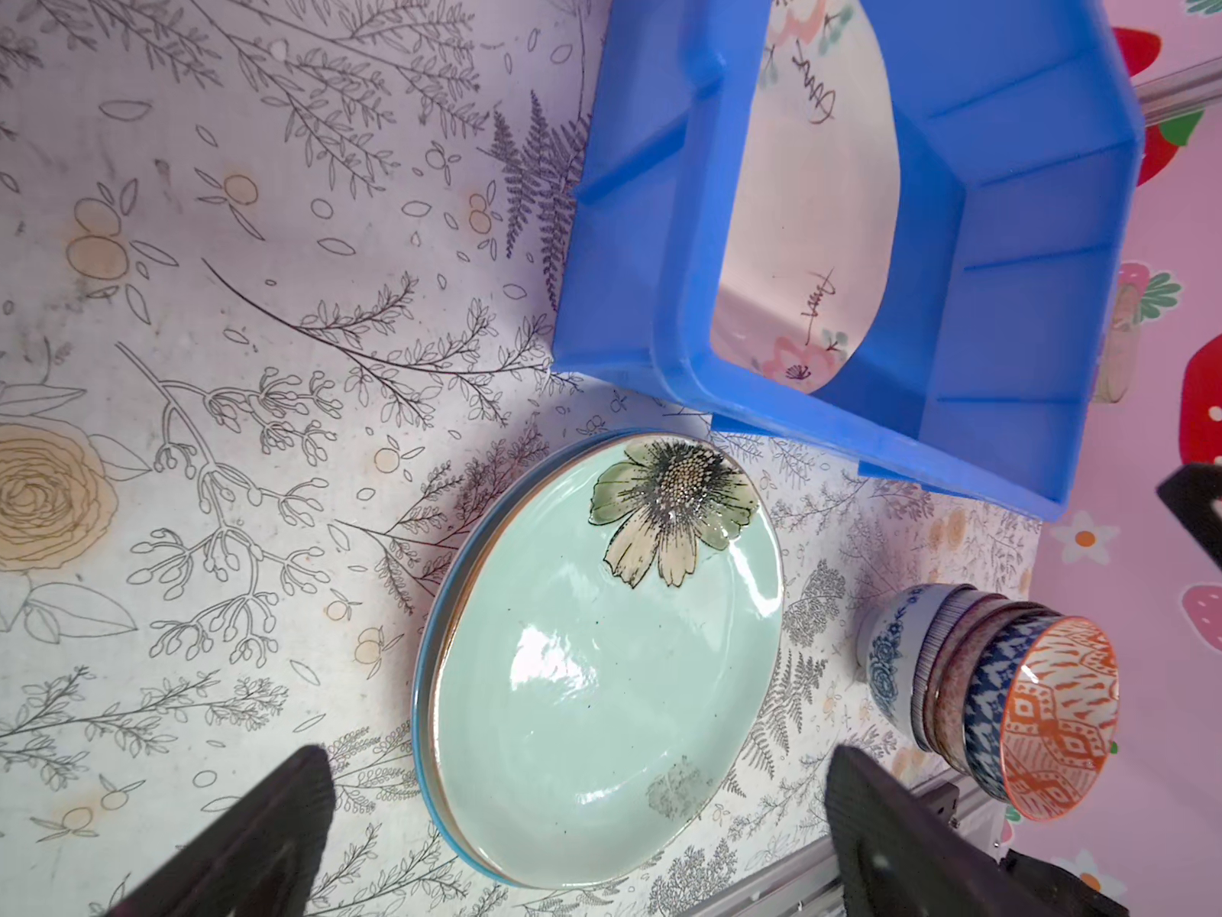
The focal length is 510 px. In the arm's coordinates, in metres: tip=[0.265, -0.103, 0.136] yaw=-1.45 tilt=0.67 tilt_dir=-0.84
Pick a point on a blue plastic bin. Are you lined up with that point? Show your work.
Blue plastic bin: at (963, 390)
Spot straight below the gripper: (397, 589)
Gap right in the image ~ 0.402 m
Gap up in the image ~ 0.083 m
Image right, in the arm's axes = (cos(yaw), sin(yaw)) = (cos(-1.45), sin(-1.45)) = (0.121, -0.993)
Image up, in the arm's axes = (-sin(yaw), cos(yaw)) = (0.993, 0.121)
Move = gap right * image right + gap up * image up = 0.402 * (0.121, -0.993) + 0.083 * (0.993, 0.121) = (0.131, -0.389) m
Goal = tip + move = (0.265, -0.103) + (0.131, -0.389) = (0.396, -0.492) m
Distance to move = sqrt(0.131**2 + (-0.389)**2) = 0.410 m
Lined up (within 0.02 m)? 0.410 >= 0.02, so no
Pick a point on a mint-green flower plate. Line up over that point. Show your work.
Mint-green flower plate: at (601, 632)
Spot straight below the gripper: (397, 589)
Gap right in the image ~ 0.089 m
Gap up in the image ~ -0.032 m
Image right, in the arm's axes = (cos(yaw), sin(yaw)) = (cos(-1.45), sin(-1.45)) = (0.121, -0.993)
Image up, in the arm's axes = (-sin(yaw), cos(yaw)) = (0.993, 0.121)
Move = gap right * image right + gap up * image up = 0.089 * (0.121, -0.993) + (-0.032) * (0.993, 0.121) = (-0.021, -0.092) m
Goal = tip + move = (0.265, -0.103) + (-0.021, -0.092) = (0.244, -0.195) m
Distance to move = sqrt((-0.021)**2 + (-0.092)**2) = 0.094 m
Lined up already (within 0.02 m)? 0.094 >= 0.02, so no
